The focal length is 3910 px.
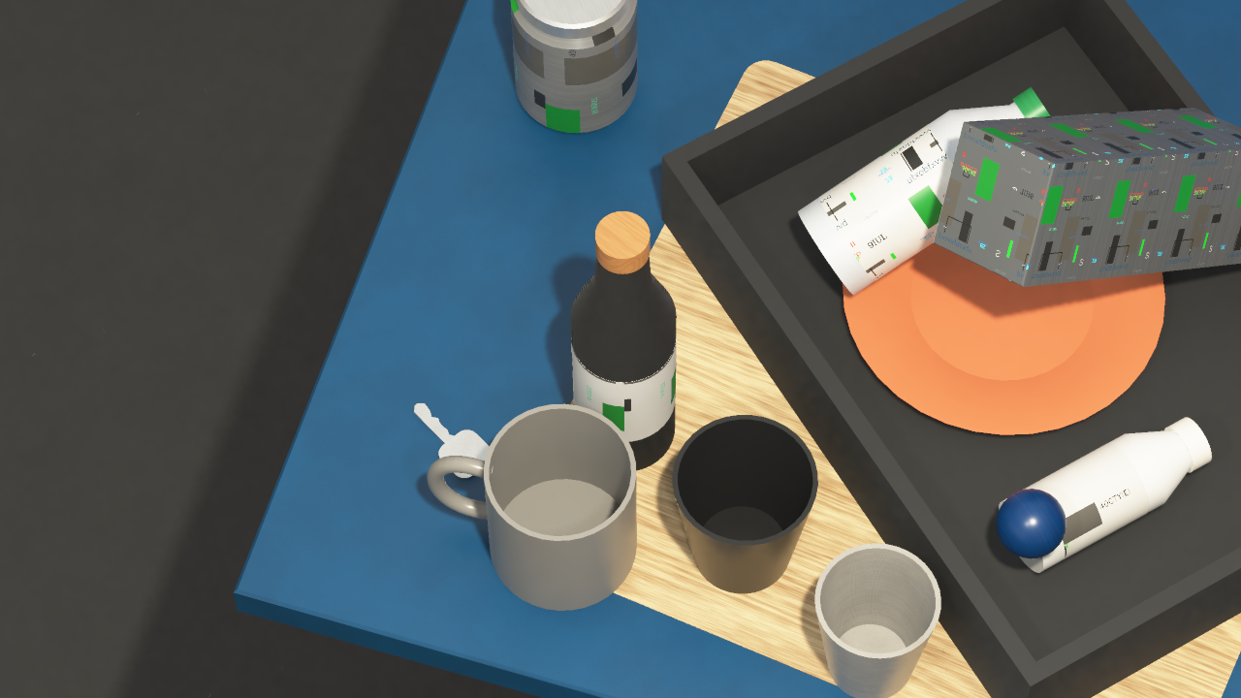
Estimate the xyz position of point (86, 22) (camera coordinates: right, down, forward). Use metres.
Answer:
(-0.492, -0.301, 3.600)

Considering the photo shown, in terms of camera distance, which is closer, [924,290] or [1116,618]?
[1116,618]

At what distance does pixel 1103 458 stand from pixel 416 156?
0.473m

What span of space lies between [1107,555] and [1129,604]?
0.033 metres

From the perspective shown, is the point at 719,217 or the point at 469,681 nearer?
the point at 719,217

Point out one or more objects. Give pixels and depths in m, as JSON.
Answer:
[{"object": "bottle", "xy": [626, 340], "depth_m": 2.189}, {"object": "cup", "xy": [875, 618], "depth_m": 2.264}]

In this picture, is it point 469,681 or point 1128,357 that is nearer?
point 1128,357

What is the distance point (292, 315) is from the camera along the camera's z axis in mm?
3453

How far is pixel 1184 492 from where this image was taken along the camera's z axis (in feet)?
7.578

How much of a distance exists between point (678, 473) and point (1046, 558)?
0.222 m

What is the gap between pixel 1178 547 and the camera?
2293mm

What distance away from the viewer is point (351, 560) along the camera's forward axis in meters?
2.296

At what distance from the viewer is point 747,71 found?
2454 mm

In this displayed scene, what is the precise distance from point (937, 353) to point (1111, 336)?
0.105m

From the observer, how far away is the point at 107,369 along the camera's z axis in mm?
3429

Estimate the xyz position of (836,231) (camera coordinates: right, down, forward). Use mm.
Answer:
(128, -70, 2310)

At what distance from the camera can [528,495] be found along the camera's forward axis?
2.311m

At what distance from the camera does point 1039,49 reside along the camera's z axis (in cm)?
245.6
